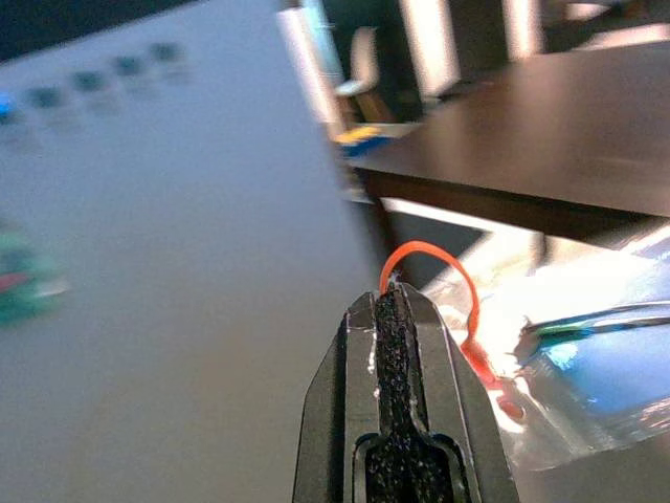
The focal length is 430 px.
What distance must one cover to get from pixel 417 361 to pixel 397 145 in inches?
31.56

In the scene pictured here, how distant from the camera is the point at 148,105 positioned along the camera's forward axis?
0.460m

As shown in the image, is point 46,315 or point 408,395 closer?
point 408,395

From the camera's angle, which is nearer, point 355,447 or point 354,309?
point 355,447

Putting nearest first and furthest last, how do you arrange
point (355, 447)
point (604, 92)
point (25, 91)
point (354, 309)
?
1. point (355, 447)
2. point (354, 309)
3. point (25, 91)
4. point (604, 92)

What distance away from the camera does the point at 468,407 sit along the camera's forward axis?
7.1cm

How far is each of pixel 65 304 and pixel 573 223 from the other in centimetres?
57.9

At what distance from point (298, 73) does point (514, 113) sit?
0.484m

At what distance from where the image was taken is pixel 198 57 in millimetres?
475

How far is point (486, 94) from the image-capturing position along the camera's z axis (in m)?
0.906

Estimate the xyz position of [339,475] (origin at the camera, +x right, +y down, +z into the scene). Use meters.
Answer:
(0.000, 0.032, 0.060)

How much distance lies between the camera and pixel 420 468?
0.062 metres

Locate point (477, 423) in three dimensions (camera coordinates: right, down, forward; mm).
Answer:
(23, 28, 69)

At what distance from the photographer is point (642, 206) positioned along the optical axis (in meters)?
0.433

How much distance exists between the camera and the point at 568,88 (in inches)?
33.39

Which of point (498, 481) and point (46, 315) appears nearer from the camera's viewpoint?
point (498, 481)

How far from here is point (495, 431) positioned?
0.068 m

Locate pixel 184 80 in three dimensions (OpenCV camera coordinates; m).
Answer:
(-0.171, -0.190, 0.475)

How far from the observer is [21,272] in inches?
16.75

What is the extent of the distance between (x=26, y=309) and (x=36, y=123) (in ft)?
0.617

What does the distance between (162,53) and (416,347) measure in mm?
479

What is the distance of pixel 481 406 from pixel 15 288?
0.496 m

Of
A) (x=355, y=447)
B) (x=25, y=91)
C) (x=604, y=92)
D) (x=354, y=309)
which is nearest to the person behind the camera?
(x=355, y=447)
